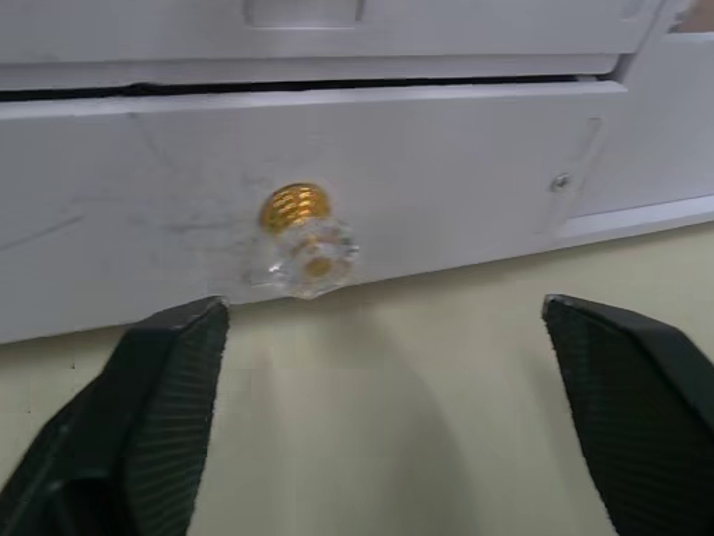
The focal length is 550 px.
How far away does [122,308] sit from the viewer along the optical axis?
0.105 meters

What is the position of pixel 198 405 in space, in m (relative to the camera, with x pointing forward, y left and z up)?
(0.084, 0.025, -0.021)

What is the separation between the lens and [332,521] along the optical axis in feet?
0.317

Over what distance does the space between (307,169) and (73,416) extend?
0.054 metres

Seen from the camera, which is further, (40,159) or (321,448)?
(321,448)

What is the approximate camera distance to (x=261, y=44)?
7.8 cm

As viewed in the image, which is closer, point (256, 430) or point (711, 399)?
point (711, 399)

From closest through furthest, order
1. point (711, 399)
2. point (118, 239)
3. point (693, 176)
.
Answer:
point (711, 399)
point (118, 239)
point (693, 176)

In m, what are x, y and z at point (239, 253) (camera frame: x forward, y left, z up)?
(0.105, 0.023, 0.003)

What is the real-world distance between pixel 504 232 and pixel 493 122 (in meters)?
0.033

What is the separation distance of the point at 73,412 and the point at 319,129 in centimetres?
5.6

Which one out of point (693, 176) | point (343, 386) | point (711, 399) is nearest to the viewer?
point (711, 399)

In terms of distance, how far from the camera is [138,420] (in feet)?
0.209

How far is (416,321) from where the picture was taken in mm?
135

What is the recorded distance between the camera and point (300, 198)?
9.9cm

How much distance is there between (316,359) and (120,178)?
5.8 centimetres

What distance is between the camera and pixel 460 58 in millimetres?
94

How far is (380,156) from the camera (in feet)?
0.329

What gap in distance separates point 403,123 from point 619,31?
44 mm

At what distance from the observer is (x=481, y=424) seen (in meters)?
0.116

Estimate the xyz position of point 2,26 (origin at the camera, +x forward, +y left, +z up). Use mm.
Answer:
(65, 44, 30)

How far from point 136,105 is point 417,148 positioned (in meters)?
0.050

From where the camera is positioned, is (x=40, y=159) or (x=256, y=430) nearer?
(x=40, y=159)
